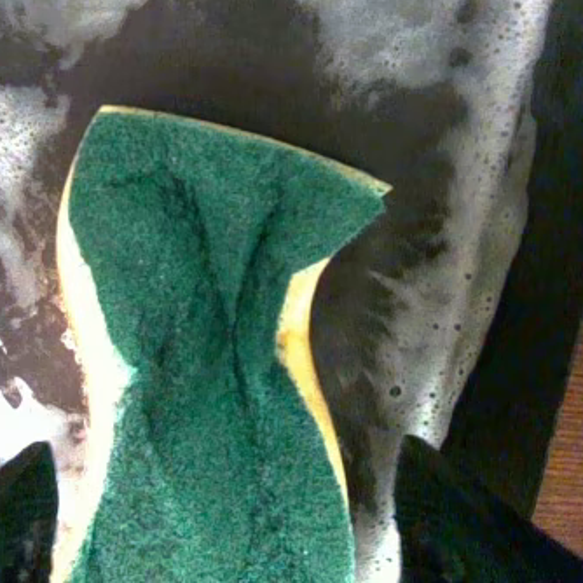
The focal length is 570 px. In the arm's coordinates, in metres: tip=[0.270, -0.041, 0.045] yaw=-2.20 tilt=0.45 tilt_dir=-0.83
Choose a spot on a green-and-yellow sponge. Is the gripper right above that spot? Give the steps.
Green-and-yellow sponge: pixel (213, 304)
Where the gripper would land: (220, 450)
Error right in the picture ≈ -0.001 m
Error up in the picture ≈ 0.027 m
Picture right, in the arm's axes = (cos(yaw), sin(yaw)) = (cos(-2.20), sin(-2.20)) = (-0.589, -0.808)
Picture up, in the arm's axes = (-sin(yaw), cos(yaw)) = (0.808, -0.589)
Move = error right × picture right + error up × picture up = -0.001 × (-0.589, -0.808) + 0.027 × (0.808, -0.589) = (0.022, -0.015) m
Goal = tip + move = (0.270, -0.041) + (0.022, -0.015) = (0.292, -0.056) m
Length of the move = √(0.022² + (-0.015)²) = 0.027 m
Lined up (within 0.02 m)? 0.027 ≥ 0.02, so no
